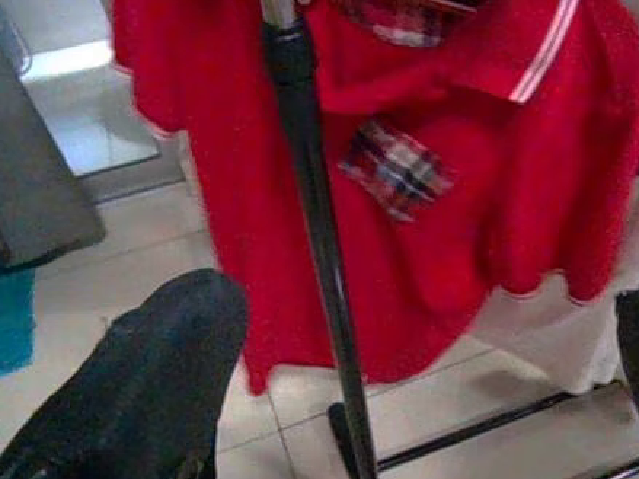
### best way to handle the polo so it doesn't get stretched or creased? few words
Grip gently, avoid pulling the collar

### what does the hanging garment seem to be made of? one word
Fabric

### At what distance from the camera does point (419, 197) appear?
About 42.9 cm.

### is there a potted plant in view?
No, there's no potted plant in view.

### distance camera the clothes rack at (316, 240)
About 41.9 cm.

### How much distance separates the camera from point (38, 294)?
About 116.6 cm.

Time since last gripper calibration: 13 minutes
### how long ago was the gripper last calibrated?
13 minutes ago

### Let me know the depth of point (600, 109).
About 35.2 cm.

